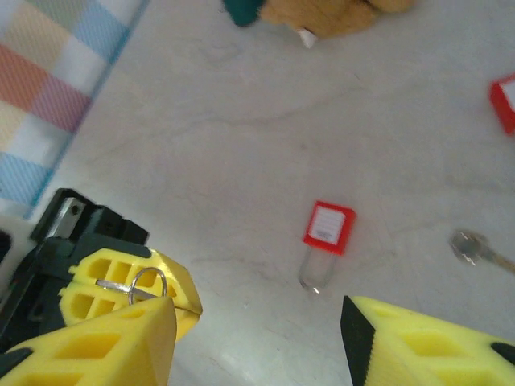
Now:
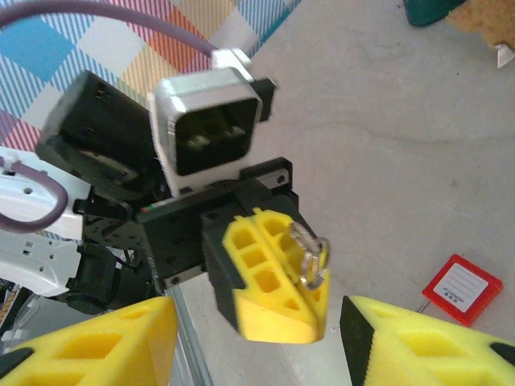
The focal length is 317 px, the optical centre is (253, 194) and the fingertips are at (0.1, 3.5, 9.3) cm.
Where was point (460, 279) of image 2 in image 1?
[326, 219]
